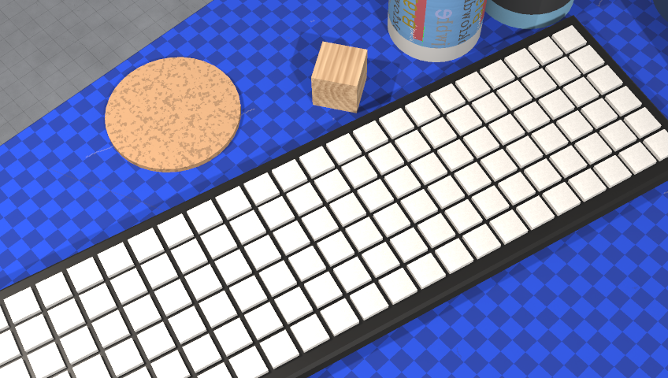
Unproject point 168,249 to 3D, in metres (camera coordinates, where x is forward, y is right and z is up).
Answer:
(0.552, -0.096, -0.035)

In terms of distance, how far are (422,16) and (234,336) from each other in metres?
0.233

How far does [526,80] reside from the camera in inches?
23.80

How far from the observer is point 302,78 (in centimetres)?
62.9

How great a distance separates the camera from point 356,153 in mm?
579

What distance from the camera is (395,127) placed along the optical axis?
0.588m

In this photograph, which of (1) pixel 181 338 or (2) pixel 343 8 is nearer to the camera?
(1) pixel 181 338

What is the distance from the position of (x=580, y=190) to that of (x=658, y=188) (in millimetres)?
56

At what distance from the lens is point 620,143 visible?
580mm

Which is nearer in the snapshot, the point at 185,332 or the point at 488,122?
the point at 185,332

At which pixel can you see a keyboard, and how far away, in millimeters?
[351,226], 554 millimeters

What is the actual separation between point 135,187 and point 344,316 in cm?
16.1

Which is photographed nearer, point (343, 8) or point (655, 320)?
point (655, 320)

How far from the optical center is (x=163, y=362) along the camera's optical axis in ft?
1.687

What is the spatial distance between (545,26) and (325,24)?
0.495ft

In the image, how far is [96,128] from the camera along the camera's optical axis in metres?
0.611

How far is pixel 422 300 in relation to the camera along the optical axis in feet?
1.750

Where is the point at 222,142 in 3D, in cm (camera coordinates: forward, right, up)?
(60.0, -7.1, 2.9)
